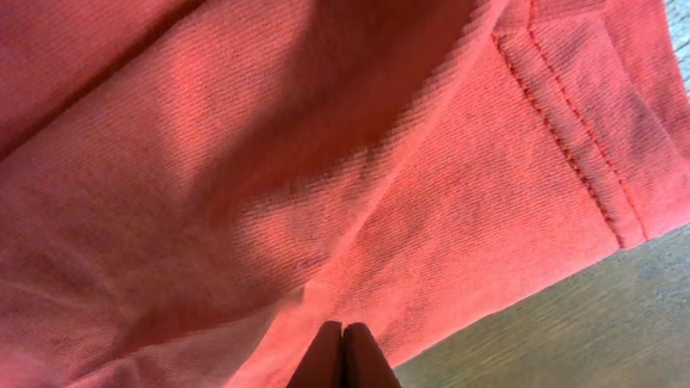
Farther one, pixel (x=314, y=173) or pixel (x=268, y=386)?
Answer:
pixel (x=268, y=386)
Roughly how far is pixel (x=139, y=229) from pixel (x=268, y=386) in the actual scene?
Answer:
6.5 cm
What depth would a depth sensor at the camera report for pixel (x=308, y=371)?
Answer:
6.6 cm
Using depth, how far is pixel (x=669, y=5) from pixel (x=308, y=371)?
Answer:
10.7 cm
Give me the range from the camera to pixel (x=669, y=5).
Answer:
8.5 cm
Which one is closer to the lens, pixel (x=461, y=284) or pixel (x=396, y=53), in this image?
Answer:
pixel (x=396, y=53)
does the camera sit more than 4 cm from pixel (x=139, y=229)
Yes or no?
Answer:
yes
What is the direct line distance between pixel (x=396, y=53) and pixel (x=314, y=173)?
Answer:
3.0 cm
